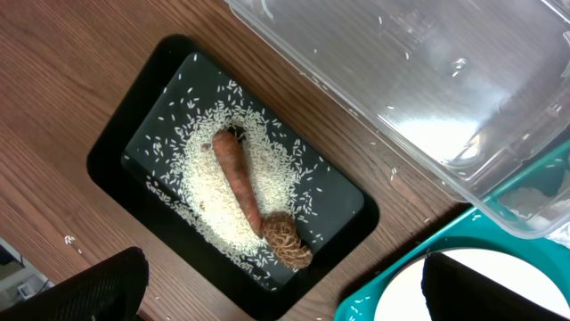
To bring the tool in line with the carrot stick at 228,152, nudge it left.
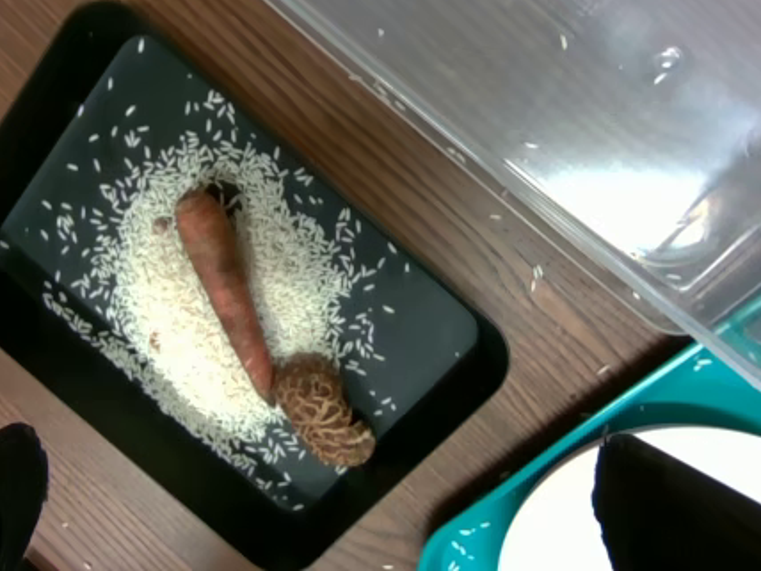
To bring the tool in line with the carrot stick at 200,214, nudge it left.
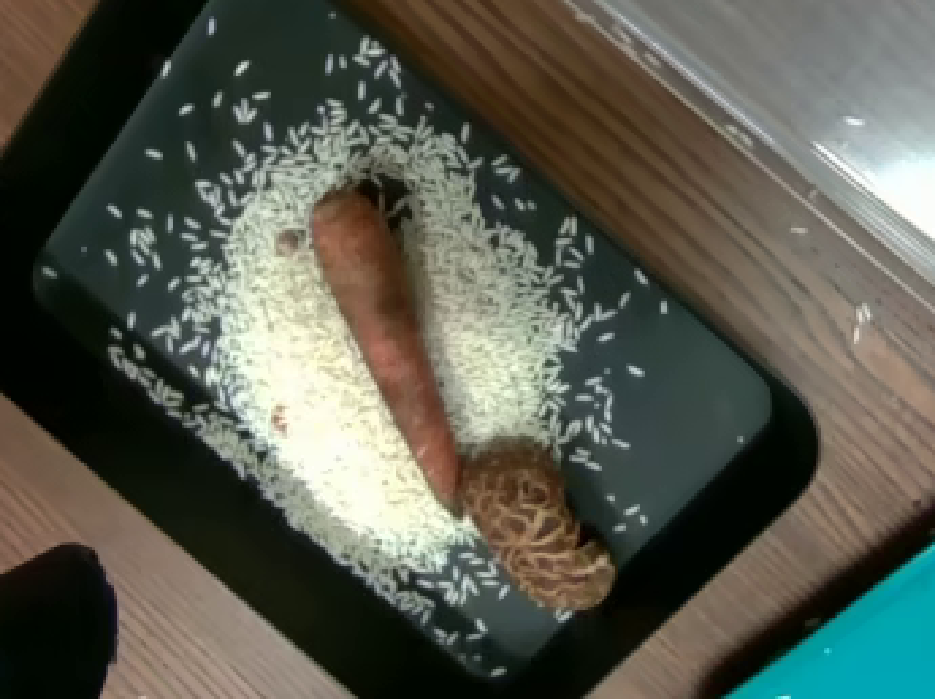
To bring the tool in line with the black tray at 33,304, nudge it left.
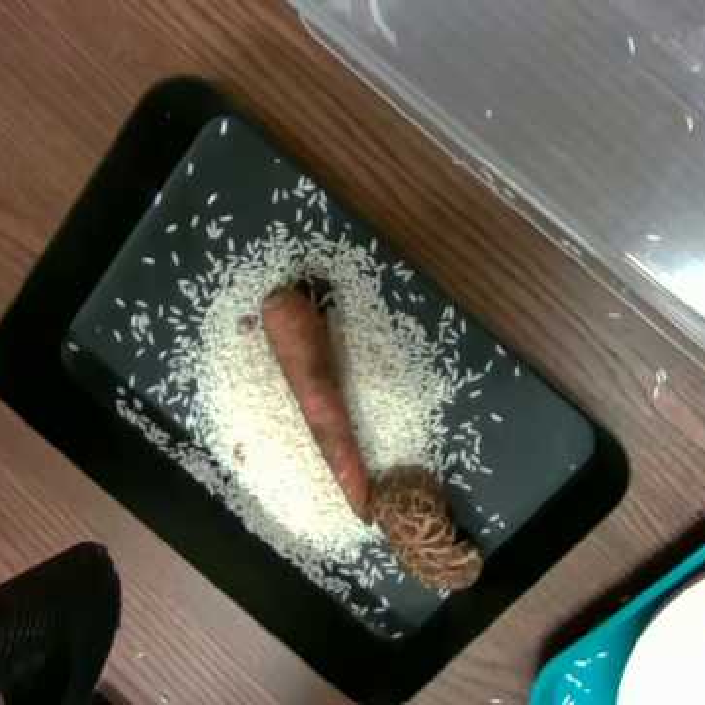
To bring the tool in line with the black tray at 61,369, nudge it left.
